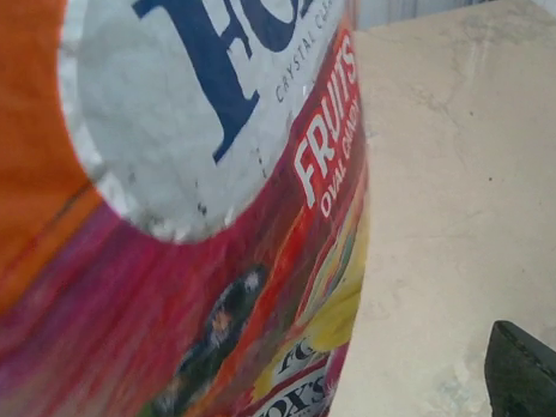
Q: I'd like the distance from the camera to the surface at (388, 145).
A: Somewhere near 52.1 centimetres.
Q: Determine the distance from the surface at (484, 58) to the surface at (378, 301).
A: roughly 39.5 centimetres
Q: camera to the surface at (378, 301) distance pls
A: Its depth is about 40.3 centimetres.
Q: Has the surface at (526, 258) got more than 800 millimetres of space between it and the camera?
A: No.
